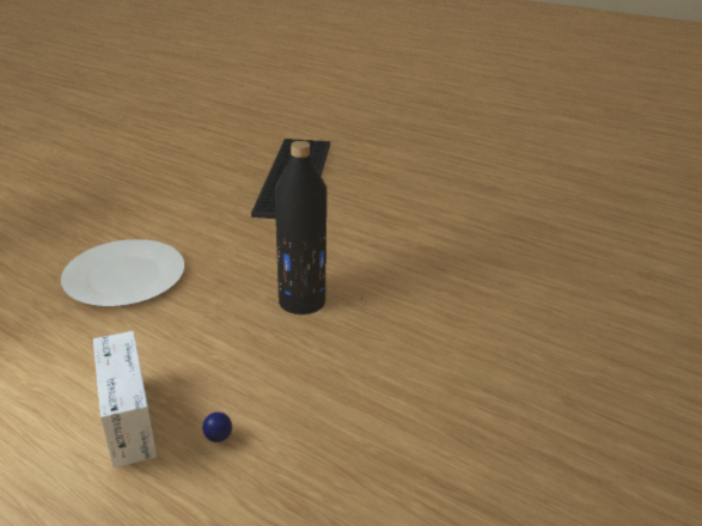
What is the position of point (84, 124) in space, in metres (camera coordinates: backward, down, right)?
(-1.945, -0.409, -0.789)

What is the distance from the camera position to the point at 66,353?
1097mm

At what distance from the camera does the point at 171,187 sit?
63.83 inches

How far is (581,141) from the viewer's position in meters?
1.927

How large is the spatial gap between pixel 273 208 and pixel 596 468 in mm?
866

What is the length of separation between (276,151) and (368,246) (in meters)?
0.542

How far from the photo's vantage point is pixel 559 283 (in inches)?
52.01

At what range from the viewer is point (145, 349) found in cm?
111.3

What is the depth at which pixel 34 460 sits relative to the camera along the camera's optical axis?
0.908m

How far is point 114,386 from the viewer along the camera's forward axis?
0.897 metres

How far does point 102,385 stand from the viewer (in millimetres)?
898

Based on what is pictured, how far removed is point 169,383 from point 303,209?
0.351 metres

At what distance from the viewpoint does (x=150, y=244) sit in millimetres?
1370

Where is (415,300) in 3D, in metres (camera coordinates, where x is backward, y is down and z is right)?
(-1.258, 0.070, 0.120)

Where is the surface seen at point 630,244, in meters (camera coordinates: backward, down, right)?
(-1.456, -0.039, 0.593)

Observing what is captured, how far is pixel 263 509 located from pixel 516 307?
618mm
